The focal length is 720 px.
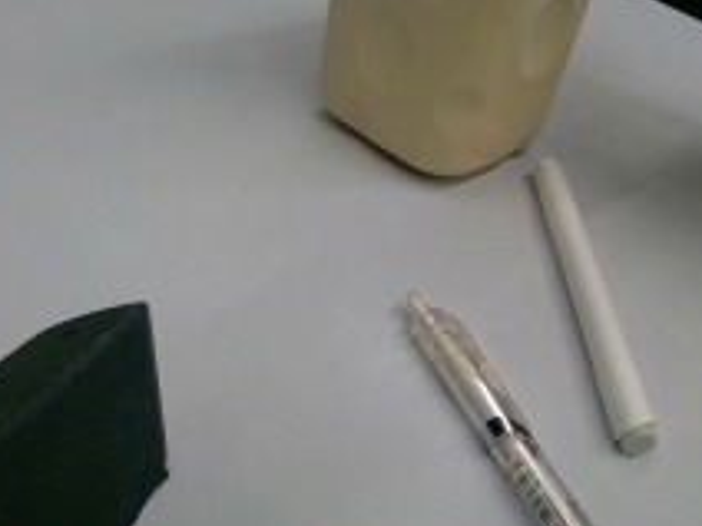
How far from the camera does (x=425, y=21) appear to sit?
0.834 ft

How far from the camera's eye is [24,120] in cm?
28.0

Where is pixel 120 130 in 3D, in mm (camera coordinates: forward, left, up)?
(285, 85, 49)

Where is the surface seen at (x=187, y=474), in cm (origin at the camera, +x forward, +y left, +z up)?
(17.6, 3.8, -5.1)

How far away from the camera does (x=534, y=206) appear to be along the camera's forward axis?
0.29 metres

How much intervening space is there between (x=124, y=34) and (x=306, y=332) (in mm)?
200

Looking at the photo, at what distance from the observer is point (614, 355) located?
0.21 m

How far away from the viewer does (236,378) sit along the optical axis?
20.1 centimetres

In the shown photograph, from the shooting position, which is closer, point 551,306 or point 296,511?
point 296,511

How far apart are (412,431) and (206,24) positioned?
25.5 centimetres

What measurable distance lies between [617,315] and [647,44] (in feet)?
1.01

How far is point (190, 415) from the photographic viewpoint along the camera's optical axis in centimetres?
18.9

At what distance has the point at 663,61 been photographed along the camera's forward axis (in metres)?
0.46

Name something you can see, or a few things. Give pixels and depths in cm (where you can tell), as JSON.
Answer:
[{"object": "cream ceramic cup", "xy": [458, 21], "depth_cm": 24.6}, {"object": "clear-barrelled white pen", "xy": [538, 491]}, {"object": "plain white stick marker", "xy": [591, 309], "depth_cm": 23.1}]

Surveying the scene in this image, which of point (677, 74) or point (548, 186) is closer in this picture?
point (548, 186)

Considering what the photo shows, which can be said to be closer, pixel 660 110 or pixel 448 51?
pixel 448 51

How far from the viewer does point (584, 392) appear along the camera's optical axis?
8.52 inches

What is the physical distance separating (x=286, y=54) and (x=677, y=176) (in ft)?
0.66
